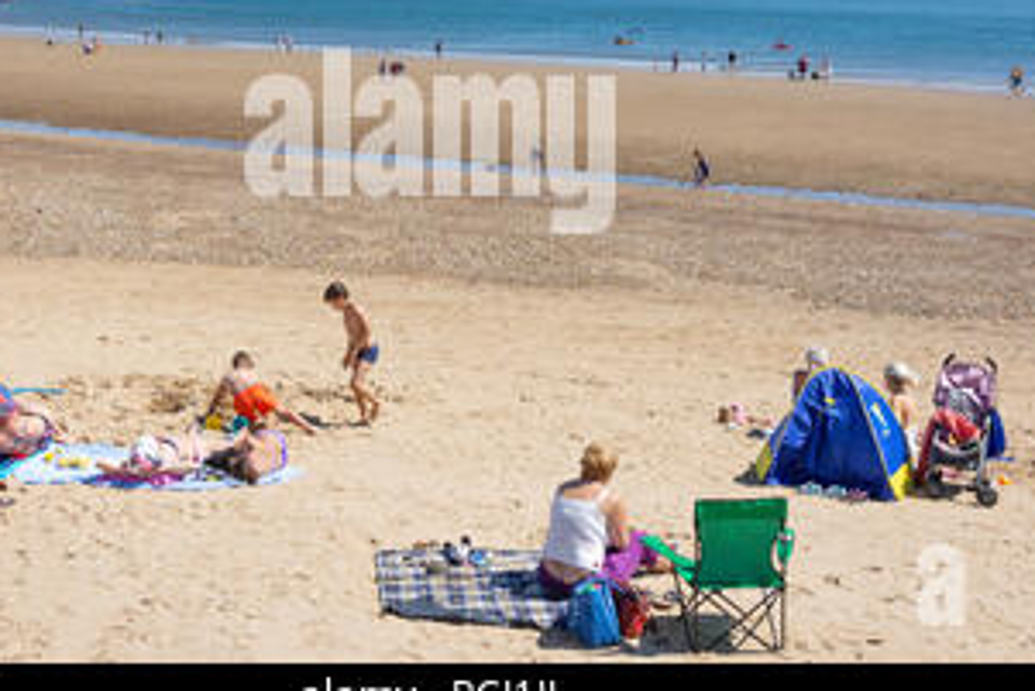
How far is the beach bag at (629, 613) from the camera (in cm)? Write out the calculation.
Edges: (627, 586), (638, 641)
True size ≈ 30.5 cm
Size in pixels = √((638 − 627)² + (641 − 586)²) = 56 px
Focal length ≈ 1200 px
Depth = focal length × true size ÷ size in pixels = 1200 × 30.5 ÷ 56 = 653.6 cm
